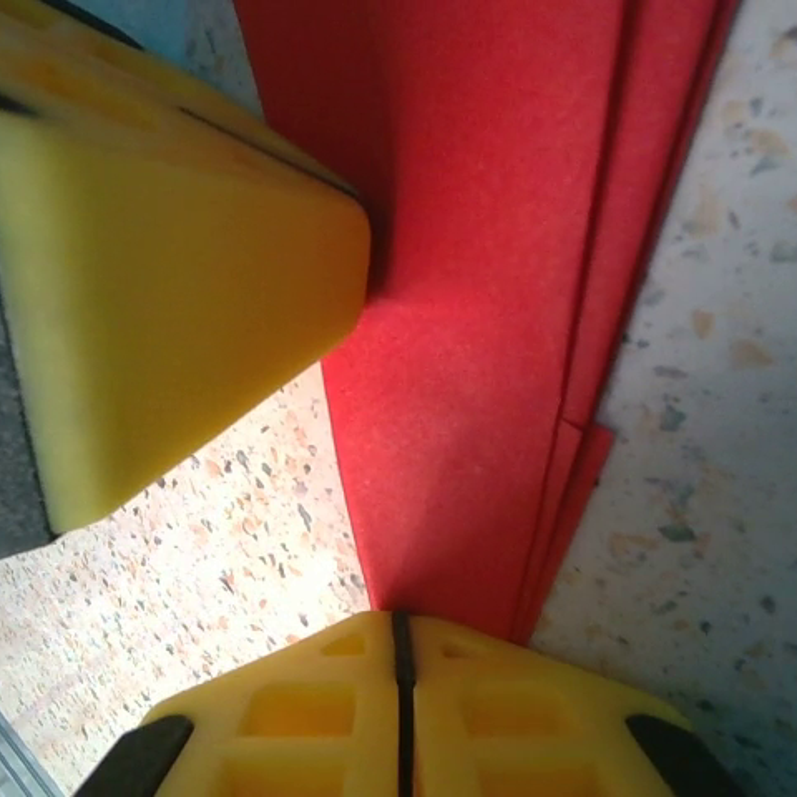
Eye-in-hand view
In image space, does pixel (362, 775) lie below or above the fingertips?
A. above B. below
B
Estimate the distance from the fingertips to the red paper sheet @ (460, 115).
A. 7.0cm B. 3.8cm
A
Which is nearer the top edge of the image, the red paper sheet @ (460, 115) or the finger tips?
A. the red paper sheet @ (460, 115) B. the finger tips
A
